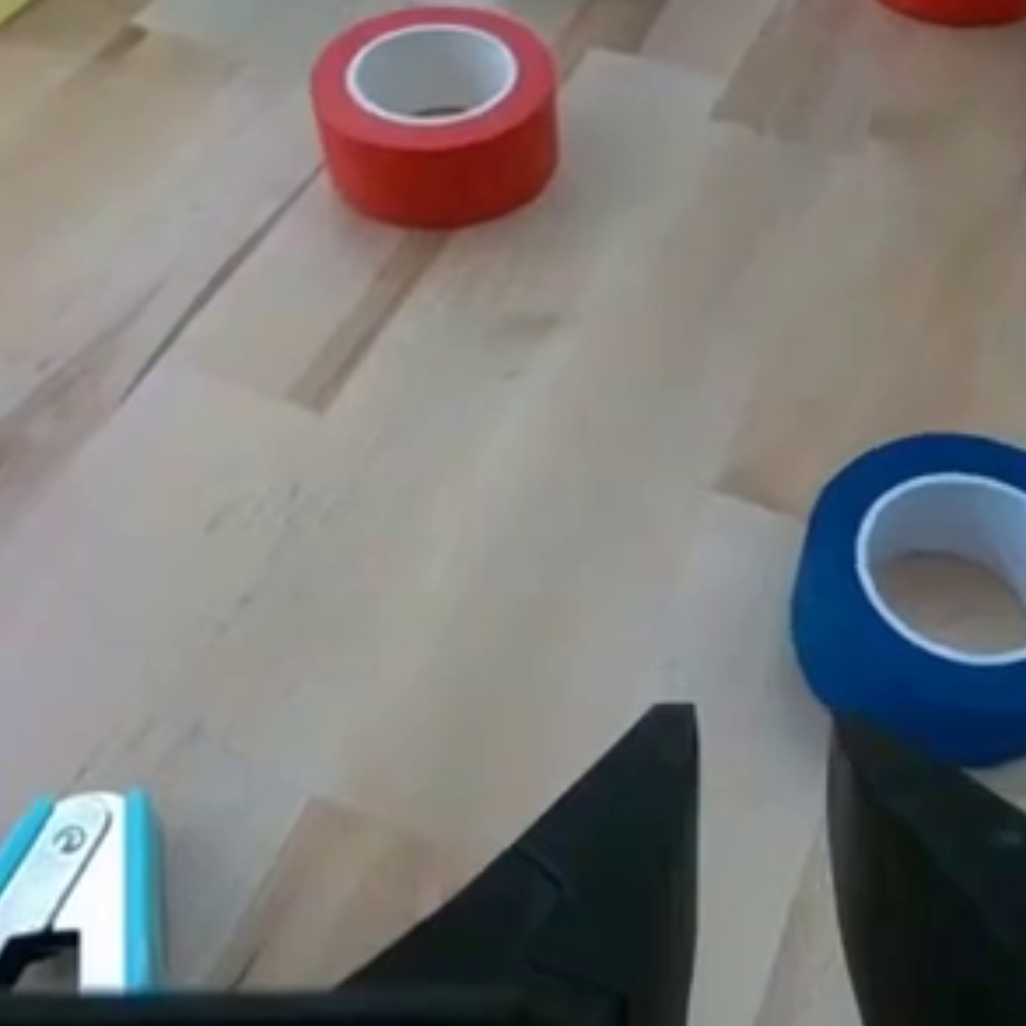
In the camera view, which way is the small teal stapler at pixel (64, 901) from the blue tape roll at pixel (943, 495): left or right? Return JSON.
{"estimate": "left"}
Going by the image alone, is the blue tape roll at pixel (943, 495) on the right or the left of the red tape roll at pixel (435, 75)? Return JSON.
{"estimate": "right"}
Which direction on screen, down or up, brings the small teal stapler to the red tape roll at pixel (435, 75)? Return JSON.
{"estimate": "up"}
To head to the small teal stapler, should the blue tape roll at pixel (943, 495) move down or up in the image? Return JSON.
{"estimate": "down"}
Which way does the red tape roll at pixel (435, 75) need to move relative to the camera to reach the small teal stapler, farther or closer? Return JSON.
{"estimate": "closer"}
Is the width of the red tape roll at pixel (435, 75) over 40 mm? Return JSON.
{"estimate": true}
